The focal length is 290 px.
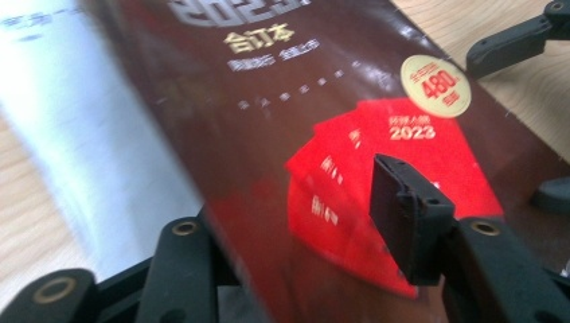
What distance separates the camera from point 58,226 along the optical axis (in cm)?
10.4

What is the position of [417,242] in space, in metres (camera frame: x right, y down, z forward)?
(0.032, 0.020, 0.071)

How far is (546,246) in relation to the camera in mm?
119

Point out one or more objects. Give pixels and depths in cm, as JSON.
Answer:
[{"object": "cover", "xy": [269, 135], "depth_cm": 12.0}]

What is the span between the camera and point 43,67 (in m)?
0.128

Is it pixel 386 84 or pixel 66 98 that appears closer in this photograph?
pixel 66 98

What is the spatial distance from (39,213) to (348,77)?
0.149 m

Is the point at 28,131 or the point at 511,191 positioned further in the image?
the point at 511,191

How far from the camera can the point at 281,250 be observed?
9.2 cm

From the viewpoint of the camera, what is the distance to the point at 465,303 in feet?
0.203

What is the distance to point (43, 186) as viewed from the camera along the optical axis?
109 mm

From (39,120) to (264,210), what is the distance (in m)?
0.101

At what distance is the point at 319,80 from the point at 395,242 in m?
0.099

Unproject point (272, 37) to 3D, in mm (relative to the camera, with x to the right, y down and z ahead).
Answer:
(-7, -70, 164)

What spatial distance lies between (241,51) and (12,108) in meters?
0.101

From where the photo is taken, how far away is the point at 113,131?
0.124 meters

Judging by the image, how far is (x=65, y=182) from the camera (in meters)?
0.111
